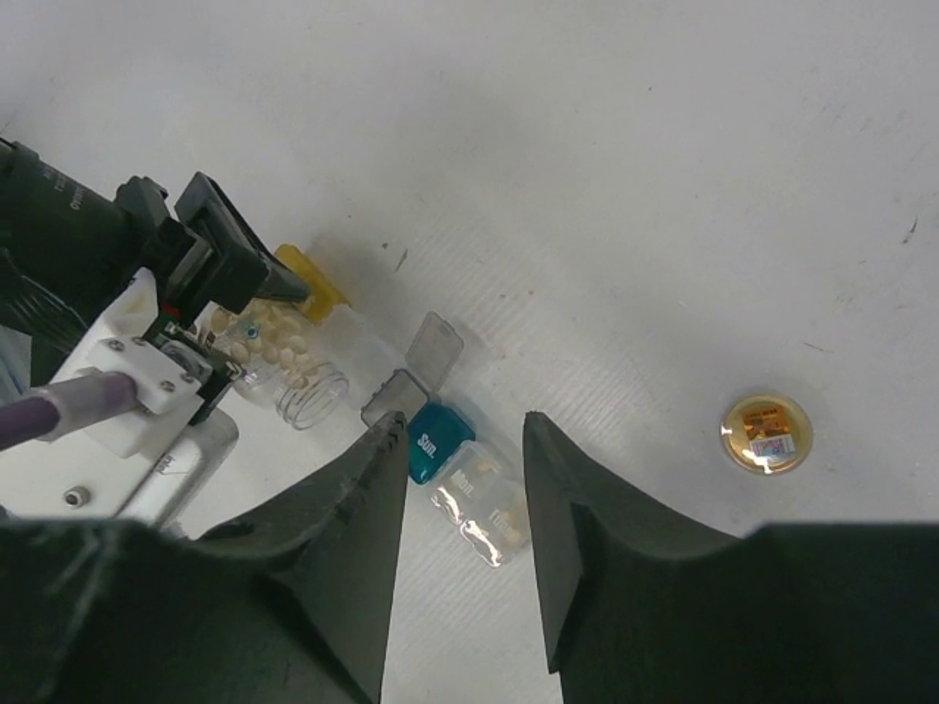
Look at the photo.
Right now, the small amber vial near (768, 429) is 17.8 cm from the gripper tips.
